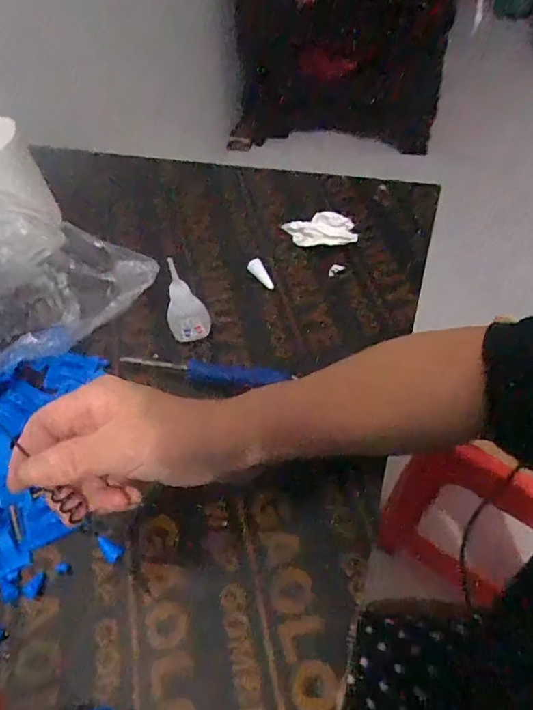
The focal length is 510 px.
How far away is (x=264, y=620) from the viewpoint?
0.319 metres

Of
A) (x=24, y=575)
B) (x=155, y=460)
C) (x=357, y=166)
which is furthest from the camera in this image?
(x=357, y=166)

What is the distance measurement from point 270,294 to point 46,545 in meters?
0.283

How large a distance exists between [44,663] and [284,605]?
0.153 metres

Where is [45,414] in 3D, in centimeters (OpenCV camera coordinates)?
(-13.3, 3.6, 30.4)

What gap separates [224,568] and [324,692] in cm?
9.3

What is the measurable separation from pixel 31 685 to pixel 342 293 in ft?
1.245

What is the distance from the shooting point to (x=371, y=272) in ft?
1.605

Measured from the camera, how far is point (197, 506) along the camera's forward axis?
0.368 metres

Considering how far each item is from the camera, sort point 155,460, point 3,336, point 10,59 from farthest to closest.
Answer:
point 10,59
point 3,336
point 155,460

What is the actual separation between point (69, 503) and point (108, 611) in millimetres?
89

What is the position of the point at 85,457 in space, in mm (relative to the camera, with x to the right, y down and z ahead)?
(-100, 57, 279)

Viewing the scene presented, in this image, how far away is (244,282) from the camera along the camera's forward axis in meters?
0.492

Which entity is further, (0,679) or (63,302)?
(63,302)

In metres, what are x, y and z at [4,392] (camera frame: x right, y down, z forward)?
(-0.219, 0.031, 0.422)

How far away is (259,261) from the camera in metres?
0.495

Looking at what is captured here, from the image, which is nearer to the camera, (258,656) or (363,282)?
(258,656)

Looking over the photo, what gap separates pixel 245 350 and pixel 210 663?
24.6cm

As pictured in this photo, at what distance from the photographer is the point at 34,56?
67.0 cm

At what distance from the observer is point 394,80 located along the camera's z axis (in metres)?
0.402

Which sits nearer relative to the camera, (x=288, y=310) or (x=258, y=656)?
(x=258, y=656)

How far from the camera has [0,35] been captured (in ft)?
2.177

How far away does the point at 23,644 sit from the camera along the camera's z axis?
31.9 centimetres
